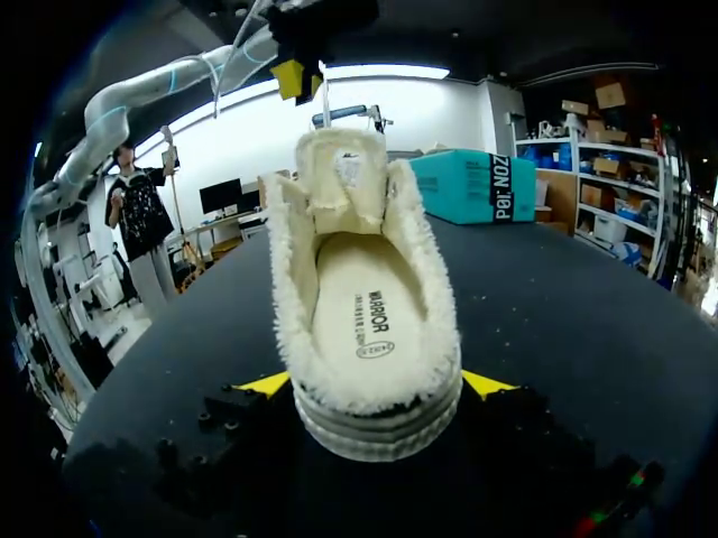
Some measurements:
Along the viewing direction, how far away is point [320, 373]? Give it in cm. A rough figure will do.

Looks like 6 cm.

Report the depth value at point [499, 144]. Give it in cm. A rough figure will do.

Looks like 271 cm.

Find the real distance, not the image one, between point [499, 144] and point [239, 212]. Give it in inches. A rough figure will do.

Straight line: 152 in.

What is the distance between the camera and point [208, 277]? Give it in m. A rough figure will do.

Looks like 0.31 m.

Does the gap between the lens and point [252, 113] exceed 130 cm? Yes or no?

yes

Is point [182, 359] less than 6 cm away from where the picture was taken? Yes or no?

no

